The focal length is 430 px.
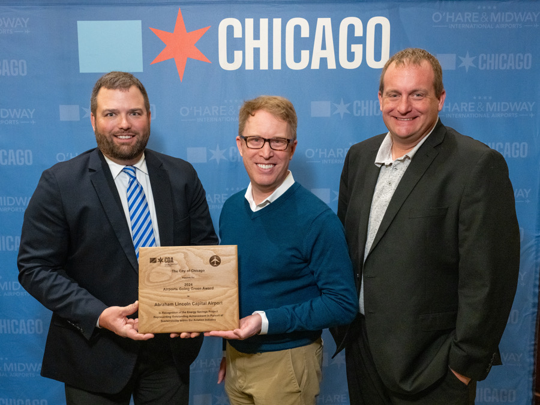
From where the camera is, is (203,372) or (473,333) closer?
(473,333)

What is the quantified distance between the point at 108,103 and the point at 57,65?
109 centimetres

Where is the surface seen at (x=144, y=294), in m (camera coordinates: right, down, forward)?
(-0.44, 0.32, 1.50)

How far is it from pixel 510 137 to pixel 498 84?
32 centimetres

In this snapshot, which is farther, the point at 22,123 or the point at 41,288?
the point at 22,123

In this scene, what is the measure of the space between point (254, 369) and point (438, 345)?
0.70 m

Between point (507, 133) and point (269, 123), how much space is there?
1.79 metres

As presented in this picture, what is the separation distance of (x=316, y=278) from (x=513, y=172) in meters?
1.77

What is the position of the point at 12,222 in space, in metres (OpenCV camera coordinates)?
(-1.58, 0.12, 2.63)

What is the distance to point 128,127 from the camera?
1.70 metres

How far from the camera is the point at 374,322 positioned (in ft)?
5.39

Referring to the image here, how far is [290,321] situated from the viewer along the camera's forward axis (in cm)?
148

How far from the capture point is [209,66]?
253 centimetres

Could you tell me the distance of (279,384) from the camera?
1.56m

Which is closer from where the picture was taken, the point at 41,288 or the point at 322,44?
the point at 41,288

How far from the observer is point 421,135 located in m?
1.62

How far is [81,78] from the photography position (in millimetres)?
2520

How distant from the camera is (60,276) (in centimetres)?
164

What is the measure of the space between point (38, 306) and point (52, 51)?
5.13ft

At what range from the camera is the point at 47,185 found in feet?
5.37

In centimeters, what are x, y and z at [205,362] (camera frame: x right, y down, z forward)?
(-42, 105, 282)
